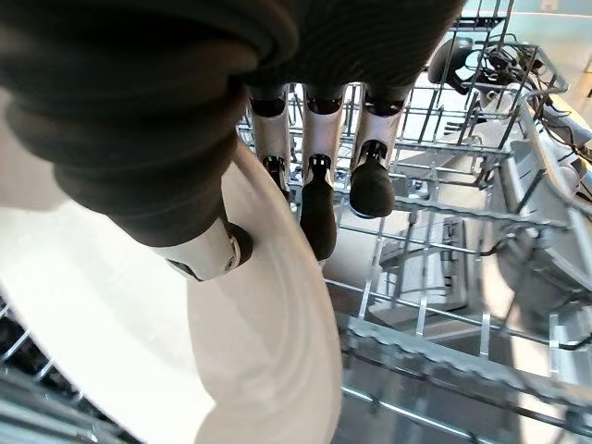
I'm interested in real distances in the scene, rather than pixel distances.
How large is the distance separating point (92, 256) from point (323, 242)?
0.458ft

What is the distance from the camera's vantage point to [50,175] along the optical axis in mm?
161

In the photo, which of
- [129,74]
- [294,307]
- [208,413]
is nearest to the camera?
[129,74]

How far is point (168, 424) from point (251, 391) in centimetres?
5.9

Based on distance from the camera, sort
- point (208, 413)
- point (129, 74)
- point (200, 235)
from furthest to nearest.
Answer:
1. point (208, 413)
2. point (200, 235)
3. point (129, 74)

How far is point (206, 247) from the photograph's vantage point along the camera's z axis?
0.077 meters

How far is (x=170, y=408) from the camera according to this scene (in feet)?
0.517

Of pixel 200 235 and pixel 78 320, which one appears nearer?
pixel 200 235

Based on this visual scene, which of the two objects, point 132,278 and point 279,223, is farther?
point 132,278

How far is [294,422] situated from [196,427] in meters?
0.064

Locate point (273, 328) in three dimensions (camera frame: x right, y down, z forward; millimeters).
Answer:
(-4, 39, 121)

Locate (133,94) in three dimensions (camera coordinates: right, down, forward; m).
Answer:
(-0.021, -0.020, 0.042)

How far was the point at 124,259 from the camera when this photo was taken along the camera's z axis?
0.170m

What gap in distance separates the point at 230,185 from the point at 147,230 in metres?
0.037

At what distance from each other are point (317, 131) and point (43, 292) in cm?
18.4

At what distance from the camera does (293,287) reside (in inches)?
3.98

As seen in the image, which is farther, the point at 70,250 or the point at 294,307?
the point at 70,250

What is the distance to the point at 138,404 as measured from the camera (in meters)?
0.163

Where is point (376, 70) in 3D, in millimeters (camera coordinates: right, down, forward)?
(23, -40, 71)

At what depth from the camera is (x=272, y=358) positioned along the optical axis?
12.5 centimetres

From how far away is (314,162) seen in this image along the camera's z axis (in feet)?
0.404

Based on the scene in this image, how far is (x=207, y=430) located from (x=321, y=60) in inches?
6.52

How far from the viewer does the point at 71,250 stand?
0.174 m
